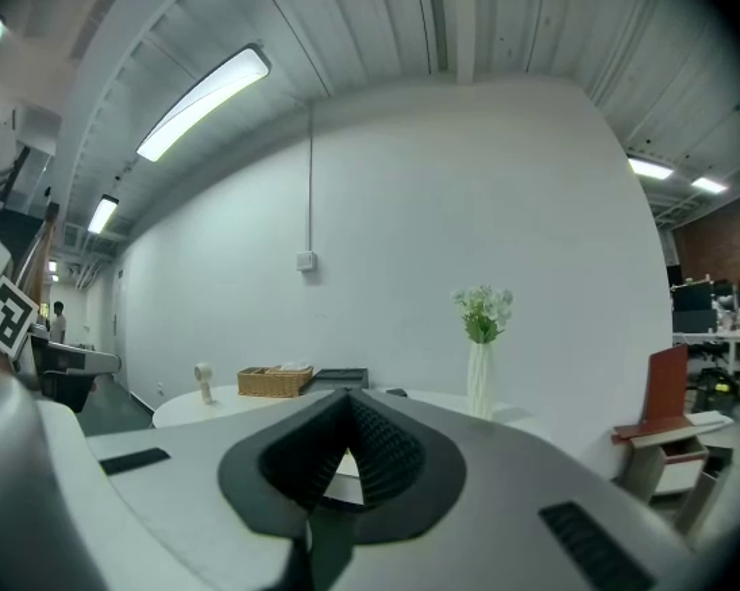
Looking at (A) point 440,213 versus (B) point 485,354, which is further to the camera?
(A) point 440,213

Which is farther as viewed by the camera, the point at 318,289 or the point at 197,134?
the point at 197,134

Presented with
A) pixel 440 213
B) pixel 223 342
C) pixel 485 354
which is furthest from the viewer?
pixel 223 342

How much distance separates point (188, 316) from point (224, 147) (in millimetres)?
1619

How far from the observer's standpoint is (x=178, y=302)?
1.299 meters

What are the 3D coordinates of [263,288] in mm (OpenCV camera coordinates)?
(-590, -42, 1048)

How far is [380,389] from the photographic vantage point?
2.650 ft

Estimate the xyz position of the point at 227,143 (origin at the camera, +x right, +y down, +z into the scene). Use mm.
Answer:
(-1330, -1479, 1410)

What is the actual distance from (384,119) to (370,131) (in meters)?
0.119

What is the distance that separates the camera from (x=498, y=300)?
41.9 centimetres

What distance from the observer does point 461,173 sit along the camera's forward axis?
844 millimetres

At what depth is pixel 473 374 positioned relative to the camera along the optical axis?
1.556 feet

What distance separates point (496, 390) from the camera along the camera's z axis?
712 millimetres

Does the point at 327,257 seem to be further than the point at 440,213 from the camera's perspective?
Yes

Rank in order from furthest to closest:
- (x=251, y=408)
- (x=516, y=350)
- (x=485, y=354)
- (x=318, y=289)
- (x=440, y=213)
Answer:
1. (x=318, y=289)
2. (x=440, y=213)
3. (x=516, y=350)
4. (x=251, y=408)
5. (x=485, y=354)

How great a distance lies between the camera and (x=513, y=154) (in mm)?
783

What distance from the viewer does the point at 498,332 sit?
44.6cm

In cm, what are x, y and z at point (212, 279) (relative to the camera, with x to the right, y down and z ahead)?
(-109.8, -11.0, 119.0)

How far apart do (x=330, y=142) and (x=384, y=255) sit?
0.831m

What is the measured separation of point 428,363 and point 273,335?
776 millimetres

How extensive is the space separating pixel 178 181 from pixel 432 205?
2.833 m

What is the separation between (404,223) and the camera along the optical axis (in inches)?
34.93

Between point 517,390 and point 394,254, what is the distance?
760mm
